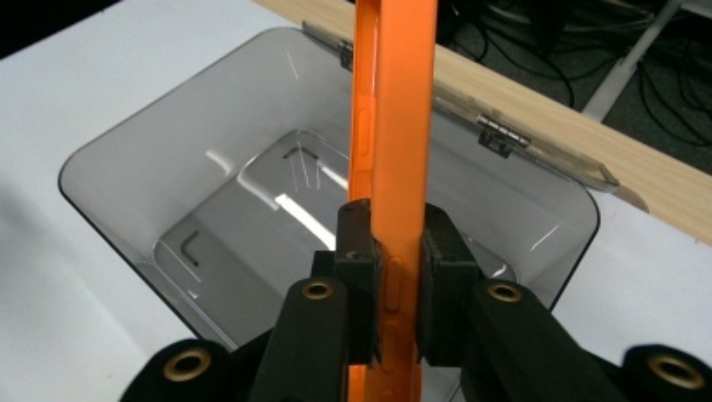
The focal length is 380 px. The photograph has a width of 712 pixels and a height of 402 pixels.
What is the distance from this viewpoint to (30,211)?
294 millimetres

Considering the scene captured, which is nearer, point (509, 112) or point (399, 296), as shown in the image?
point (399, 296)

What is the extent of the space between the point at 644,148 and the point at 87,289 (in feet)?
1.596

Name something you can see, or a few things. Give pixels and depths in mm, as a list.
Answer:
- orange phone case (399,124): 76 mm
- box (120,209): 229 mm

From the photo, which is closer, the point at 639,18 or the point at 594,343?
the point at 594,343

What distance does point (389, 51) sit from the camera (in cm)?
7.3

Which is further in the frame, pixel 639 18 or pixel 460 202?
pixel 639 18

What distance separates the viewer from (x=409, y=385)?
0.084m

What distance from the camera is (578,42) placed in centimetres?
150.9

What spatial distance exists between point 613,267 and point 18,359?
40.5 cm

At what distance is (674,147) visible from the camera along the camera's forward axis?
1265 millimetres

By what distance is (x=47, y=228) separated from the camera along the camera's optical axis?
11.24 inches

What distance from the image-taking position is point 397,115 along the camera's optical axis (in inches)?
2.99

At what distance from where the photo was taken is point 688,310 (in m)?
0.255

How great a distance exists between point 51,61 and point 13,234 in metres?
0.209

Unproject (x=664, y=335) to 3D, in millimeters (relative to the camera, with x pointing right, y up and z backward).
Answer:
(201, -87, -247)

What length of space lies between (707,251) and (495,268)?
0.159m

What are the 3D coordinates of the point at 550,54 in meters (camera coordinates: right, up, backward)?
(0.758, 0.569, -1.472)
